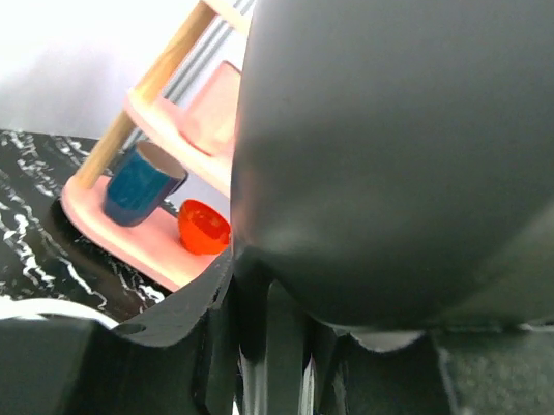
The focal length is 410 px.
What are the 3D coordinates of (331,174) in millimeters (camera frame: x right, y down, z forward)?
(9, -5, 66)

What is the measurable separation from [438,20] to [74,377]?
55mm

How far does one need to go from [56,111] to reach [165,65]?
0.274 metres

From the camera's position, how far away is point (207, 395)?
0.231ft

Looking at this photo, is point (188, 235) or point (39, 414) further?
point (188, 235)

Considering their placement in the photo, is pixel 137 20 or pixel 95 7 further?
pixel 137 20

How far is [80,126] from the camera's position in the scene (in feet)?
2.477

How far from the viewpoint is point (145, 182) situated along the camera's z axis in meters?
0.555

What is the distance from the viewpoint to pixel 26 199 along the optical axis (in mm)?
536

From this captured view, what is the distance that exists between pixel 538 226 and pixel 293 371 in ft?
0.223

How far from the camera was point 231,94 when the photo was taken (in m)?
0.518

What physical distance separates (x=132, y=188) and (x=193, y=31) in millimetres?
226

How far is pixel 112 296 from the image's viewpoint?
0.509 m

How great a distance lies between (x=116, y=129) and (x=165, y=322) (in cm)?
53.6

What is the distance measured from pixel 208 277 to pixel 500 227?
0.075 m

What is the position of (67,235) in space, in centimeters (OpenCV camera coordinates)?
(-28.1, 3.8, 54.1)

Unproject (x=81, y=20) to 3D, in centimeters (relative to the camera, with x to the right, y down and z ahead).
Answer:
(-28.6, -27.4, 58.5)

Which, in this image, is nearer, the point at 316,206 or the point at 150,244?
the point at 316,206

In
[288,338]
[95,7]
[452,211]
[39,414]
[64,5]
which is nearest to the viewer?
[39,414]

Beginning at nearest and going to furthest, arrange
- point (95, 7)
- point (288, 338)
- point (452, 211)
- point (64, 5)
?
point (452, 211)
point (288, 338)
point (64, 5)
point (95, 7)

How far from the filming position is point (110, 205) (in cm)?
57.8

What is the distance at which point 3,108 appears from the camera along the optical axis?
596 millimetres

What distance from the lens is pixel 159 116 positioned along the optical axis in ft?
1.772
